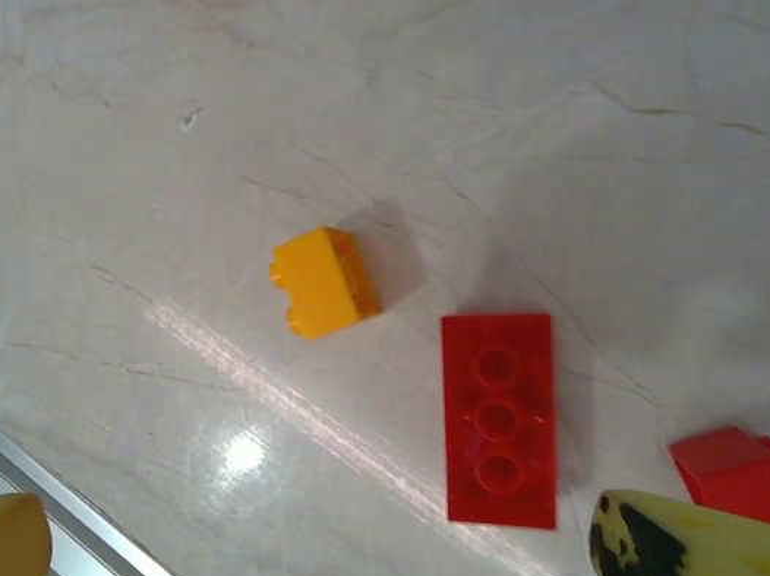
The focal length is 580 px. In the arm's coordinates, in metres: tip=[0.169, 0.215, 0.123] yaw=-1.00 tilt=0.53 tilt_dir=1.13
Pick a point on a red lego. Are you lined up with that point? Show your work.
Red lego: at (496, 354)
Going straight down, the gripper lands at: (414, 400)
Error right in the image ≈ 0.027 m
Error up in the image ≈ 0.018 m
Image right, in the arm's axes = (cos(yaw), sin(yaw)) = (cos(-1.00), sin(-1.00)) = (0.540, -0.841)
Image up, in the arm's axes = (-sin(yaw), cos(yaw)) = (0.841, 0.540)
Move = error right * image right + error up * image up = 0.027 * (0.540, -0.841) + 0.018 * (0.841, 0.540) = (0.030, -0.013) m
Goal = tip + move = (0.169, 0.215) + (0.030, -0.013) = (0.199, 0.202) m
Length of the move = sqrt(0.030^2 + (-0.013)^2) = 0.033 m
Lined up (within 0.02 m)? 0.033 >= 0.02, so no
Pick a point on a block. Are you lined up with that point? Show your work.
Block: at (321, 271)
Going straight down, the gripper lands at: (414, 400)
Error right in the image ≈ -0.024 m
Error up in the image ≈ 0.044 m
Image right, in the arm's axes = (cos(yaw), sin(yaw)) = (cos(-1.00), sin(-1.00)) = (0.540, -0.841)
Image up, in the arm's axes = (-sin(yaw), cos(yaw)) = (0.841, 0.540)
Move = error right * image right + error up * image up = -0.024 * (0.540, -0.841) + 0.044 * (0.841, 0.540) = (0.024, 0.044) m
Goal = tip + move = (0.169, 0.215) + (0.024, 0.044) = (0.193, 0.259) m
Length of the move = sqrt(0.024^2 + 0.044^2) = 0.050 m
Lined up (within 0.02 m)? 0.050 >= 0.02, so no
